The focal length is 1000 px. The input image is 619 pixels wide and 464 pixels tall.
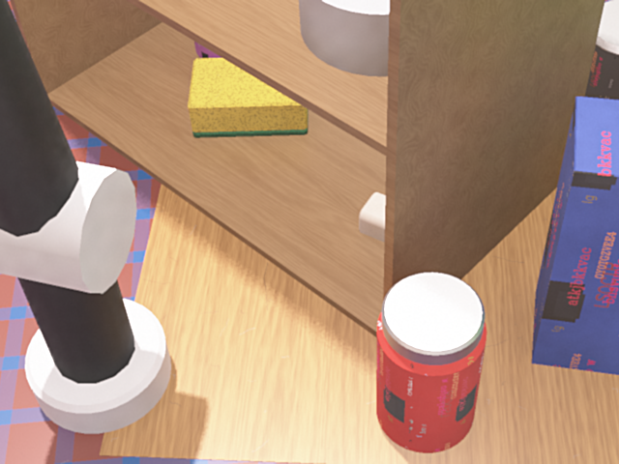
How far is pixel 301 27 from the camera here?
0.65m

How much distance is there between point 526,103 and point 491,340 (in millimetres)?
175

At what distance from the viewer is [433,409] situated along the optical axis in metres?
0.63

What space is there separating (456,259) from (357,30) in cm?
21.4

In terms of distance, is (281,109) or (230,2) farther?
(281,109)

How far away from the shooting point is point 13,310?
2.532ft

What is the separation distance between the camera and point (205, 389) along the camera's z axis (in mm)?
717

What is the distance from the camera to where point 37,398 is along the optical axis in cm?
69.3

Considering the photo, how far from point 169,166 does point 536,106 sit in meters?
0.32

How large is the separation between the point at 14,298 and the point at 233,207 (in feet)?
0.62

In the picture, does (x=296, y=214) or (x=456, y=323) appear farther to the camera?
(x=296, y=214)

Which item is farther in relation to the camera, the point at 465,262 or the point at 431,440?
the point at 465,262

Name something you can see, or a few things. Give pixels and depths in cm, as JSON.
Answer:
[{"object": "jar", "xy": [429, 362], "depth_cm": 59.1}, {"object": "box", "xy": [610, 231], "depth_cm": 60.0}, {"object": "sponge", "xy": [239, 104], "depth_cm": 85.0}]

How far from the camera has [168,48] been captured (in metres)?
0.96

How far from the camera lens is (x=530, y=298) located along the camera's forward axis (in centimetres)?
75.7

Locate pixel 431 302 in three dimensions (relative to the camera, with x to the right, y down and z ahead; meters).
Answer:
(0.075, 0.043, 0.608)

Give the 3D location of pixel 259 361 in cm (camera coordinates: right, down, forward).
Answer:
(-3.7, 9.5, 73.0)

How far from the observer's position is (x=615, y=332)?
0.67 meters
